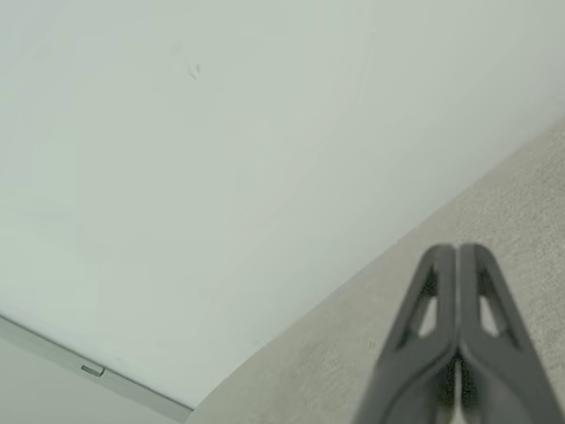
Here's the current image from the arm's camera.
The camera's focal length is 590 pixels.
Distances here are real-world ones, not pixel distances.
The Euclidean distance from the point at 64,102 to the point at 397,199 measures 17 inches.
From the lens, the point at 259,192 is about 32 inches away.
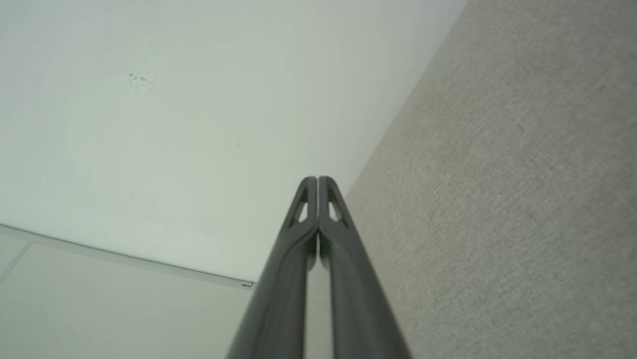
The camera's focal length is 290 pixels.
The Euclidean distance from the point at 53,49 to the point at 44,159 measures 15 inches.
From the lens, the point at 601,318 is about 5 inches away.
